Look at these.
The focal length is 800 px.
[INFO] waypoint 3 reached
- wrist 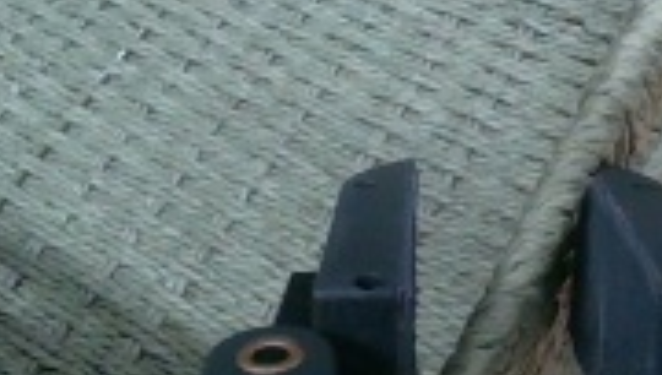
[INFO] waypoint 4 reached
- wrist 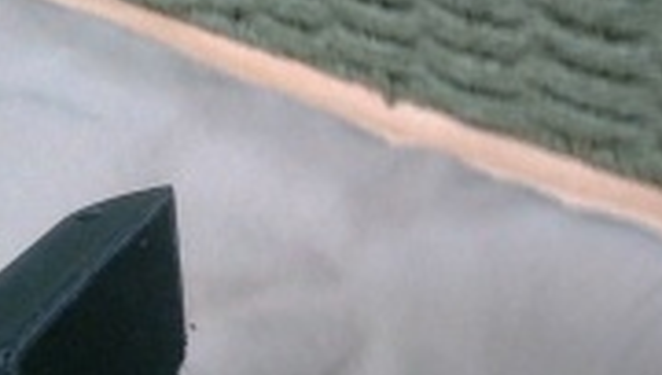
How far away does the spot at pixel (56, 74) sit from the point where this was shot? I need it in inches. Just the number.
8.1

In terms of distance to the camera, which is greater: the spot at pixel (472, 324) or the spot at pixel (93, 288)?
spot at pixel (472, 324)

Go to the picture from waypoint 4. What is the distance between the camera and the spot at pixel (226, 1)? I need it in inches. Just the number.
8.4

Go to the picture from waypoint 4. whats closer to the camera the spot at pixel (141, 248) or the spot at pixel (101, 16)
spot at pixel (141, 248)

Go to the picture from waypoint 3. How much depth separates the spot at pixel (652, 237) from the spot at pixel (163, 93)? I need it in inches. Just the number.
7.5

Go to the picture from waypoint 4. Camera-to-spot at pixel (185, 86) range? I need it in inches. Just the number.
8.1

